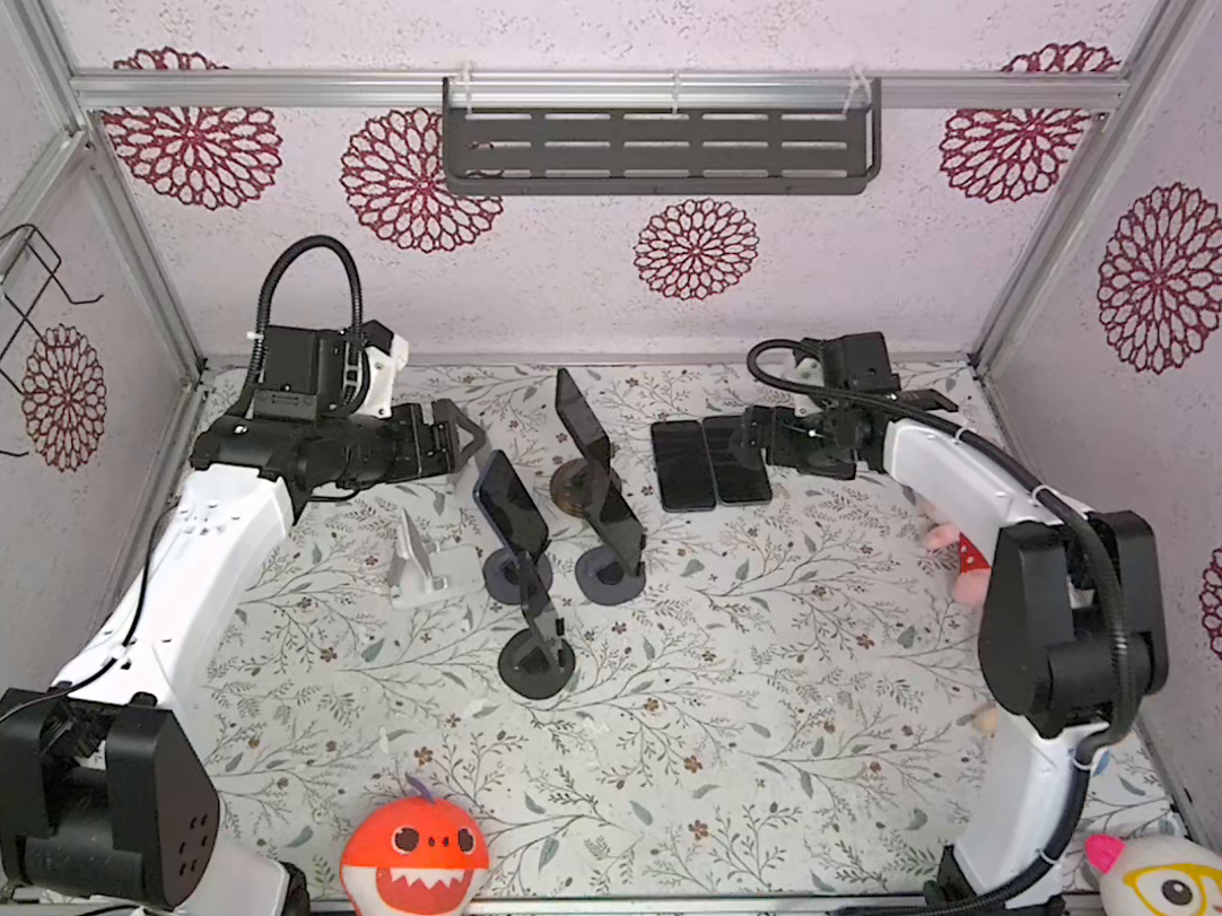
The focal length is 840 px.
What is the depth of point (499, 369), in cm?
123.2
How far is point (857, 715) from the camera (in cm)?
90.4
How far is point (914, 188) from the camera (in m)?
1.078
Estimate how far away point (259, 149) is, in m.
1.018
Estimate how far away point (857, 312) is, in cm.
123.0
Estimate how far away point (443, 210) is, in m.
1.095
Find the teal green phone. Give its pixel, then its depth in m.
(684, 477), 1.100 m
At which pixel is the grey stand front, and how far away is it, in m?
(533, 663), 0.903 m
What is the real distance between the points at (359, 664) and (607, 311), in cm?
60.4
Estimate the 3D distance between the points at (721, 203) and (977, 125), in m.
0.311
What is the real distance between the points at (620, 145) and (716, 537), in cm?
48.3
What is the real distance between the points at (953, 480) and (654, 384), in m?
0.611
